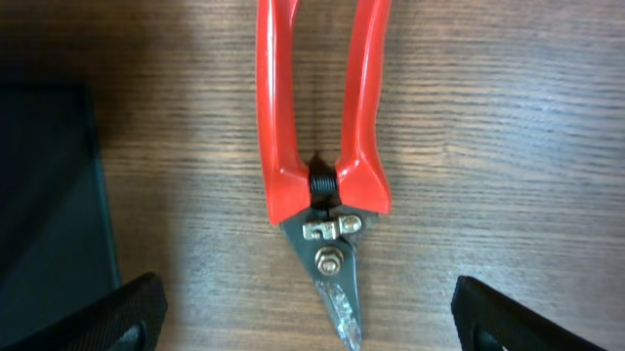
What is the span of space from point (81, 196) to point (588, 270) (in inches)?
9.07

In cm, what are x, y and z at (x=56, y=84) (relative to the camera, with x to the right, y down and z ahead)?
(-10.7, -3.8, 13.2)

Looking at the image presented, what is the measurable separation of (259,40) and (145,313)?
0.092m

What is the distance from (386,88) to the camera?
12.8 cm

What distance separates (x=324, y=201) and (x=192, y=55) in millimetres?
80

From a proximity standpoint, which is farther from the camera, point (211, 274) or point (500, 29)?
point (211, 274)

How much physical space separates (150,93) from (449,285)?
160mm

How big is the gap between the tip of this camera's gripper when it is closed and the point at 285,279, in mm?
61

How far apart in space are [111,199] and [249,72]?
0.087m

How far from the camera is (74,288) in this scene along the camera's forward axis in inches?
5.17

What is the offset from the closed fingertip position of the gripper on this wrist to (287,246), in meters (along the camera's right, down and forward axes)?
(-0.010, -0.001, 0.053)

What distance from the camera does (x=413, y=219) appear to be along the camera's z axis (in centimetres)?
14.2

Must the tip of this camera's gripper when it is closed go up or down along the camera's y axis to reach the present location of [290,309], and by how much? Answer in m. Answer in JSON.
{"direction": "down", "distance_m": 0.032}

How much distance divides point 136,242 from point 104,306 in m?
0.088

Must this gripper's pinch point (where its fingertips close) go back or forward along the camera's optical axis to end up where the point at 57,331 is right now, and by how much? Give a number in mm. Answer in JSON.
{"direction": "back", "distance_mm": 35}

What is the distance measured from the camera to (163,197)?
14.4 cm

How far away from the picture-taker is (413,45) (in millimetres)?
123

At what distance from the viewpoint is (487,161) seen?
0.439ft

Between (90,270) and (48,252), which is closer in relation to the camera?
(48,252)

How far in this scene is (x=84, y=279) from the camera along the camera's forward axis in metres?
0.137

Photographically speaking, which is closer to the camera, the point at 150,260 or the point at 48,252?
the point at 48,252

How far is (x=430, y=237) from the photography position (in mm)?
144

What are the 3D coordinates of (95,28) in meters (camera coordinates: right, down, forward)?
(-0.086, -0.058, 0.126)

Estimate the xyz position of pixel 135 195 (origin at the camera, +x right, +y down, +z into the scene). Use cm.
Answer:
(-8.0, 1.0, 14.4)

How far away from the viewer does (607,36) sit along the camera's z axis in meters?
0.120
